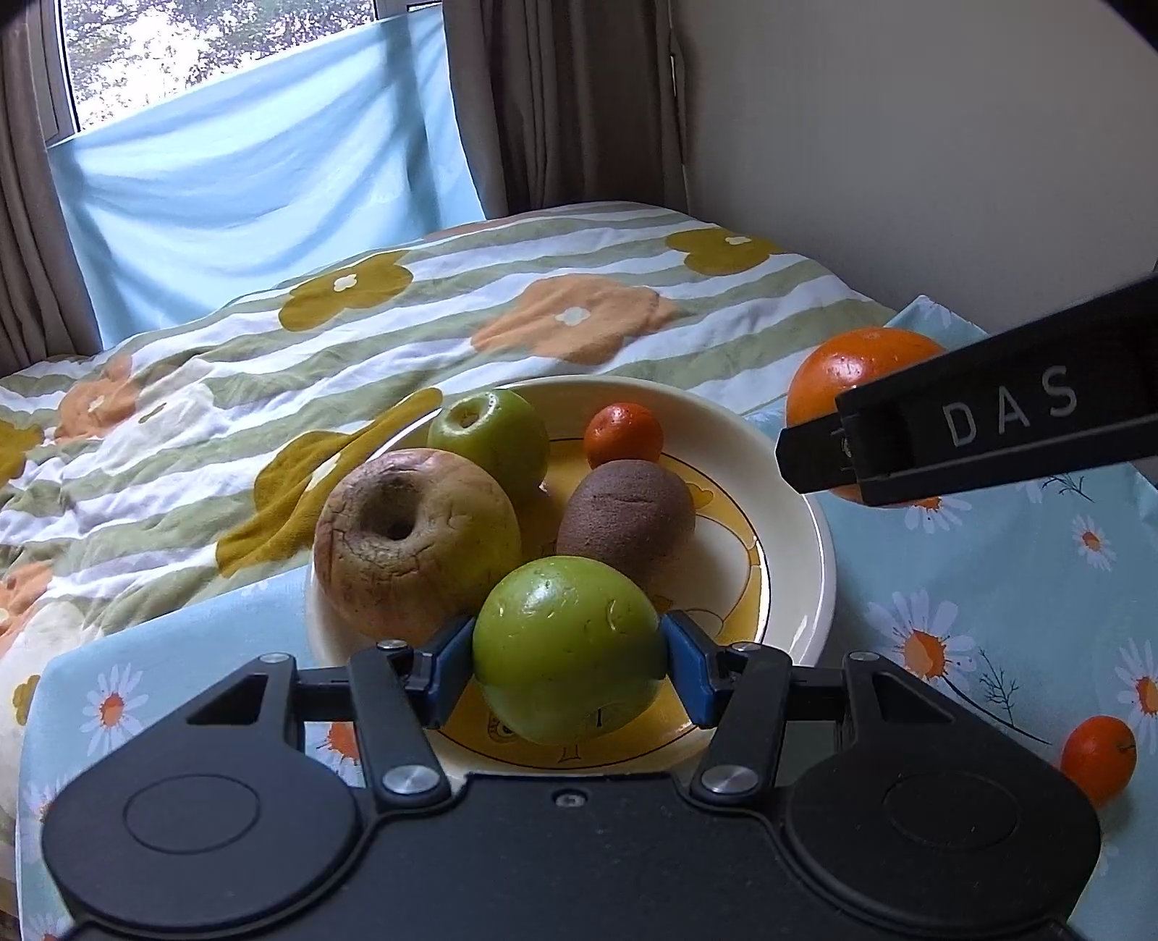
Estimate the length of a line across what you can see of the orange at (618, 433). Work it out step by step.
Actual size ≈ 3.6 cm
Edges: (583, 438), (661, 429)
Size in the image = √((661 - 583)² + (438 - 429)²) = 79 px
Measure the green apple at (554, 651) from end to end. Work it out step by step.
Actual size ≈ 4.7 cm
Edges: (475, 677), (657, 619)
Size in the image = √((657 - 475)² + (677 - 619)²) = 191 px
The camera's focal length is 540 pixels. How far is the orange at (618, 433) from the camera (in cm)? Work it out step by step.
Distance from the camera = focal length × actual size / size in the image = 540 × 3.6 / 79 = 24.6 cm
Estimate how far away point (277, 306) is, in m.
0.88
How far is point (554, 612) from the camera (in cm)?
12.3
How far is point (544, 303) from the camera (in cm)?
77.7
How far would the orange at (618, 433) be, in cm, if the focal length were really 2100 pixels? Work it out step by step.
Distance from the camera = focal length × actual size / size in the image = 2100 × 3.6 / 79 = 95.7 cm
